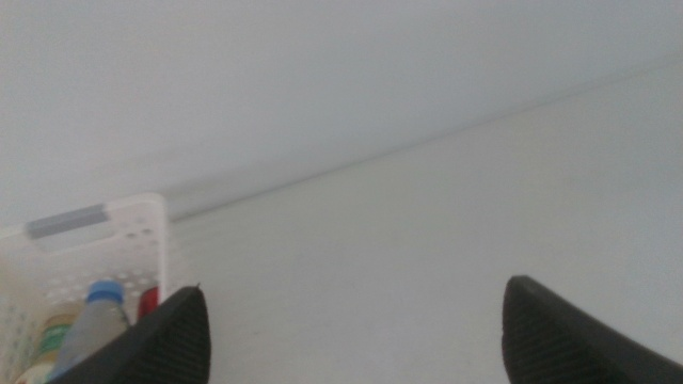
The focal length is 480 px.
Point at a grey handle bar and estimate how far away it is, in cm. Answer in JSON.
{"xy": [65, 222], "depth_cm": 44.8}
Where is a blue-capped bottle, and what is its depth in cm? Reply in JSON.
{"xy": [98, 313], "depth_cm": 44.2}
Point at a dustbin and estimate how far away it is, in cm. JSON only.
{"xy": [140, 230], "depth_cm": 47.3}
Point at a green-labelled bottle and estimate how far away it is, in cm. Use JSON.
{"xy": [52, 344], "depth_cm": 46.4}
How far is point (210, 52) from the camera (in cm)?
49.0
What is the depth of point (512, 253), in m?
0.530
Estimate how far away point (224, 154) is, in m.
0.587
